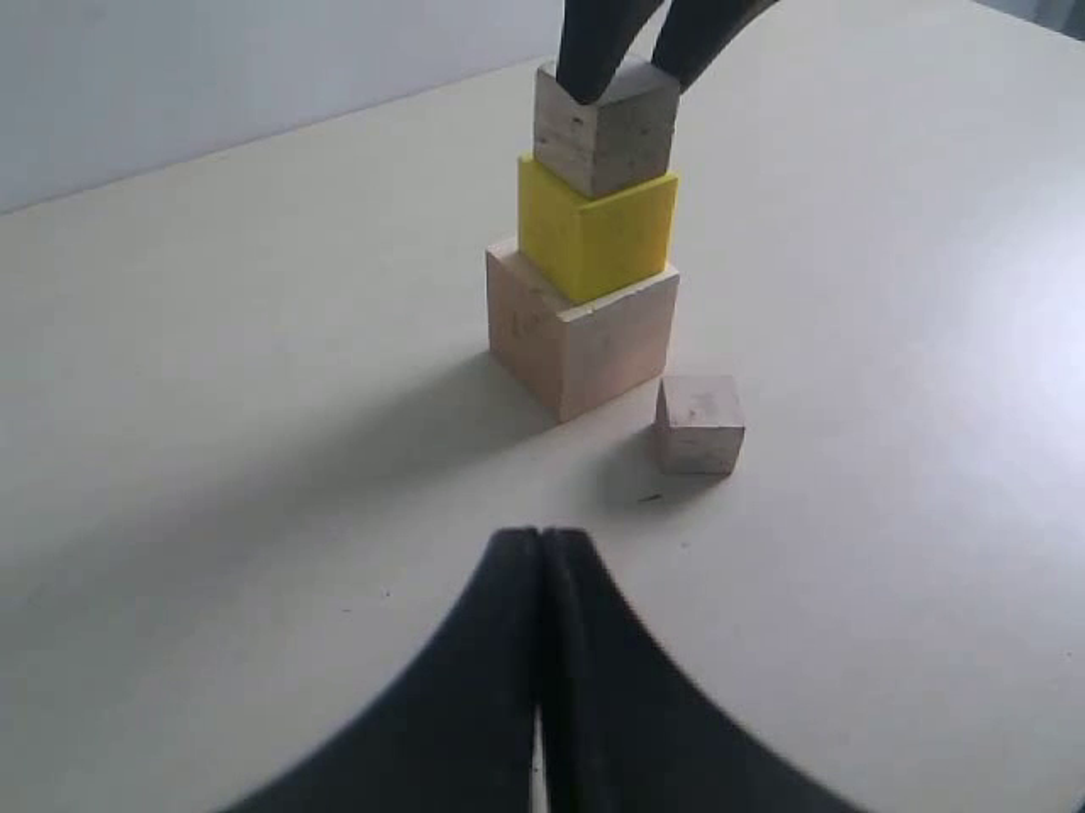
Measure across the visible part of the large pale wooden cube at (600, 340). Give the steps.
Actual size ~ 10.9 cm
Opposite edges: (488, 321), (665, 352)
Apparent size = sqrt((665 - 488)**2 + (352 - 321)**2) = 180 px
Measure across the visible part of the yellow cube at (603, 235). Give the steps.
Actual size ~ 8.1 cm
Opposite edges: (519, 226), (669, 243)
Apparent size = sqrt((669 - 519)**2 + (243 - 226)**2) = 151 px
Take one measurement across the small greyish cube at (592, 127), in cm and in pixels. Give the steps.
Actual size ~ 6.7 cm
Opposite edges: (534, 127), (673, 127)
Apparent size = 673 - 534 = 139 px
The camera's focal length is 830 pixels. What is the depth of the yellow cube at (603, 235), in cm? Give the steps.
Depth = focal length * actual size / apparent size = 830 * 8.1 / 151 = 44.5 cm
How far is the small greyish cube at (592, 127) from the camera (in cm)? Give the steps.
Depth = focal length * actual size / apparent size = 830 * 6.7 / 139 = 40.0 cm
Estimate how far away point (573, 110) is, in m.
0.383
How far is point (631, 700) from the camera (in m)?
0.075
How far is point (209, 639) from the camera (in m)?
0.389
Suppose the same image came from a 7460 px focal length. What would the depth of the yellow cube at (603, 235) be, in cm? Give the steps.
Depth = focal length * actual size / apparent size = 7460 * 8.1 / 151 = 400.2 cm
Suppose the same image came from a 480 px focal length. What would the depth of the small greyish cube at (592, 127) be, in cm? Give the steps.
Depth = focal length * actual size / apparent size = 480 * 6.7 / 139 = 23.1 cm
